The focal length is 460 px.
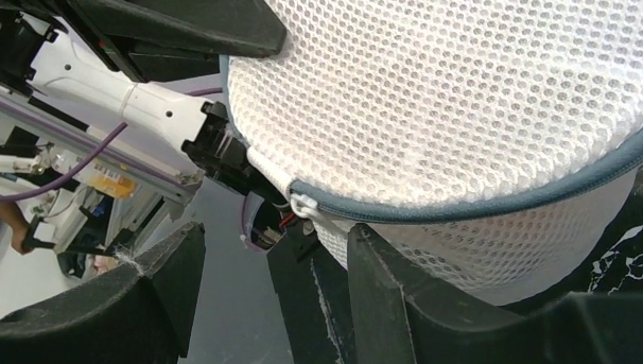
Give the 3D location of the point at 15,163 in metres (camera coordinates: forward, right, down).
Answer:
(1.259, -0.877, -0.051)

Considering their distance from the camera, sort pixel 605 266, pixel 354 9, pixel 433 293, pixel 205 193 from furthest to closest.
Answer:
pixel 205 193
pixel 605 266
pixel 354 9
pixel 433 293

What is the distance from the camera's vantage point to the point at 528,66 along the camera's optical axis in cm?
14.7

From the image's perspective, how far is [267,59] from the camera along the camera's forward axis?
0.577ft

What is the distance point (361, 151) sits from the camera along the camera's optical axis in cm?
15.1

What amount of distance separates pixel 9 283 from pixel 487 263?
2774 mm

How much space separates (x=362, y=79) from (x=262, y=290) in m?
0.416

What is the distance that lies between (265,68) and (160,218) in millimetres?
820

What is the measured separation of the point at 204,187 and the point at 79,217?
69.1cm

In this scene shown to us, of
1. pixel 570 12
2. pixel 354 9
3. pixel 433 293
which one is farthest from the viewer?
pixel 354 9

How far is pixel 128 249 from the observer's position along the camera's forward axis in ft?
3.246

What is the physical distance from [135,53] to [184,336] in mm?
138

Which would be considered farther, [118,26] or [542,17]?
[118,26]

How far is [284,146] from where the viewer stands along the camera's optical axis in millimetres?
157

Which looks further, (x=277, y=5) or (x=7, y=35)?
(x=7, y=35)

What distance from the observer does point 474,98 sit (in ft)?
0.486

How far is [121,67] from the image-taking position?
21.5 cm

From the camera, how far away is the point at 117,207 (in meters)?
1.099

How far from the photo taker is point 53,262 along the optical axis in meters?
2.501

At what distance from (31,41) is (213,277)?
1.205 feet

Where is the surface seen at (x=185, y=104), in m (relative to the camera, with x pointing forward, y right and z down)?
(0.479, -0.145, -0.082)

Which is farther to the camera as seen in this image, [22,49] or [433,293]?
[22,49]

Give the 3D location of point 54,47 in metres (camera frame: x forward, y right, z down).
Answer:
(0.469, -0.284, -0.143)
